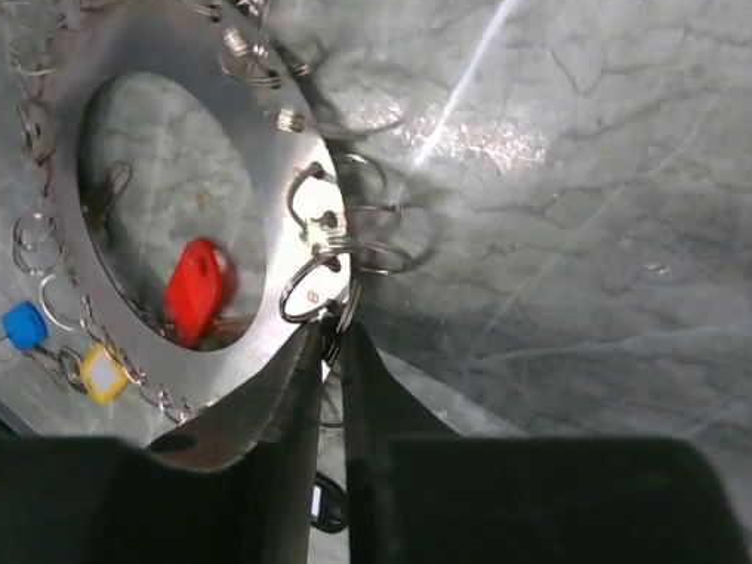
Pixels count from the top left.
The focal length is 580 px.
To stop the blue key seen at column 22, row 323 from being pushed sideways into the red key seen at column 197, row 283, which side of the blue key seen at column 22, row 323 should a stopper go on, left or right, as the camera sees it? right
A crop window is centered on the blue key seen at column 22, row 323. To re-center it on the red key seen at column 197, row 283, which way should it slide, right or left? right
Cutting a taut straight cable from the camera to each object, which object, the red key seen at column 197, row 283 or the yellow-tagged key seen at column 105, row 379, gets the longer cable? the yellow-tagged key
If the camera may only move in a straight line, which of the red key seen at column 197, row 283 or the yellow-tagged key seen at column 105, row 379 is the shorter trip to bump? the red key
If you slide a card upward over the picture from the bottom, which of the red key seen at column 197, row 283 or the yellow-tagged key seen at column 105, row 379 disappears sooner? the yellow-tagged key
